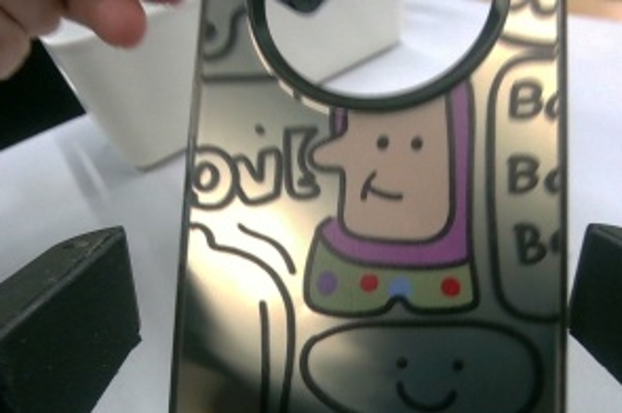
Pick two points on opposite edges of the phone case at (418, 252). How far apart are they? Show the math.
True span ≈ 7.3 cm
Edges: (182, 252), (564, 252)
Span in the image = 564 - 182 = 382 px
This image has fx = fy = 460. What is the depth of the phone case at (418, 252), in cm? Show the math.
Distance from the camera = focal length * true span / span in the image = 460 * 7.3 / 382 = 8.8 cm
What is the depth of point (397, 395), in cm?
8.4
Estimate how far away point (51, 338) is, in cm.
6.5
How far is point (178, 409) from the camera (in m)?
0.088
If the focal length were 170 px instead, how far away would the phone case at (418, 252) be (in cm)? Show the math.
Distance from the camera = focal length * true span / span in the image = 170 * 7.3 / 382 = 3.2 cm
